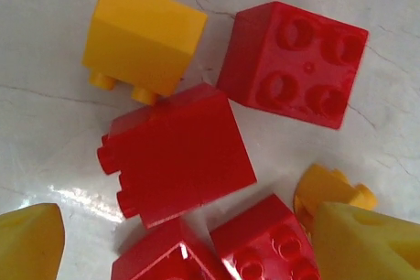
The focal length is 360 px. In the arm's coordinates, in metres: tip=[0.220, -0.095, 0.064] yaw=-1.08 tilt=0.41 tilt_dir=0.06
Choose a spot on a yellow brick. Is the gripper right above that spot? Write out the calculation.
Yellow brick: pixel (142, 40)
Where the gripper would land: (175, 195)
Offset right in the picture ≈ -0.009 m
Offset up in the picture ≈ 0.048 m
Picture right, in the arm's axes = (cos(yaw), sin(yaw)) = (cos(-1.08), sin(-1.08)) = (0.471, -0.882)
Picture up, in the arm's axes = (-sin(yaw), cos(yaw)) = (0.882, 0.471)
Move = offset right · picture right + offset up · picture up = -0.009 · (0.471, -0.882) + 0.048 · (0.882, 0.471) = (0.038, 0.031) m
Target = tip + move = (0.220, -0.095) + (0.038, 0.031) = (0.258, -0.064) m
Distance to move = √(0.038² + 0.031²) = 0.049 m
Lined up (within 0.02 m)? 0.049 ≥ 0.02, so no
